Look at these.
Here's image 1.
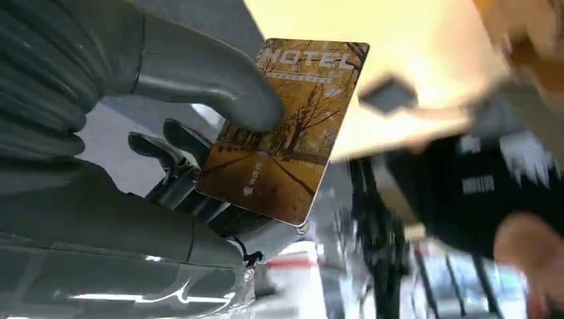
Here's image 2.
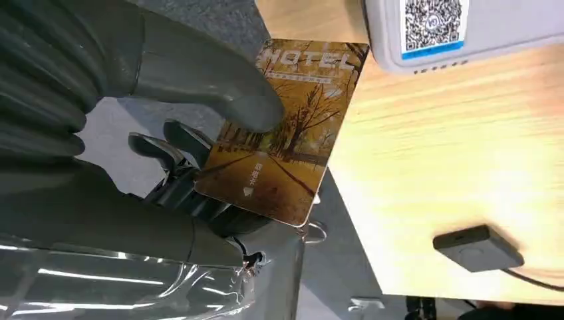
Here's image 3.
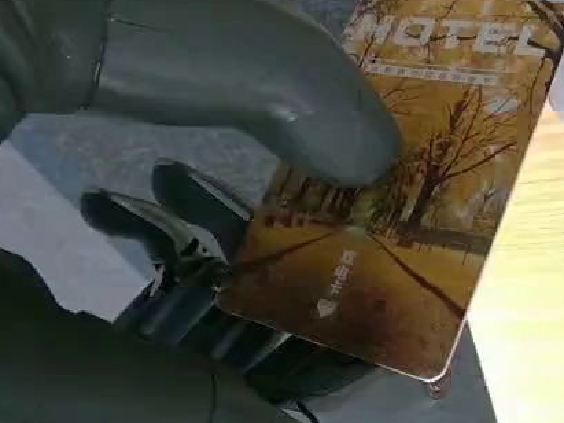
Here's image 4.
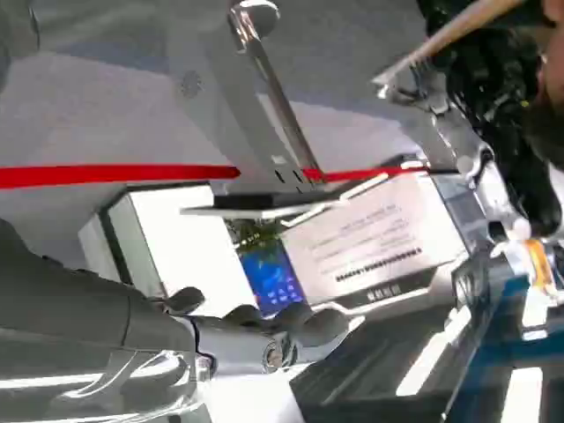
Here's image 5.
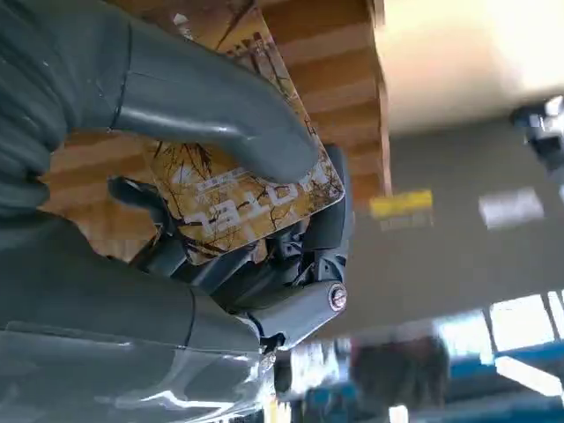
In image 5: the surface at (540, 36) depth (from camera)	34.1 cm
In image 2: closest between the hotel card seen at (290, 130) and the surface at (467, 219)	The hotel card seen at (290, 130)
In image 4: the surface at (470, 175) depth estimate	134.4 cm
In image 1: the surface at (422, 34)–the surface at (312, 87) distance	25.4 cm
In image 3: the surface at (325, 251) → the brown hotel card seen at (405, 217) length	1.8 cm
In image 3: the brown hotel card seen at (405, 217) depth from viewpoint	11.6 cm
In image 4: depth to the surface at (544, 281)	136.0 cm
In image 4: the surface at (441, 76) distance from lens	155.3 cm
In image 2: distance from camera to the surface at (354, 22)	13.7 cm
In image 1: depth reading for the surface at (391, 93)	38.5 cm
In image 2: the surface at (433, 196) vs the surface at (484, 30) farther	The surface at (433, 196)
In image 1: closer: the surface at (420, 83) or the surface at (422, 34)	The surface at (422, 34)
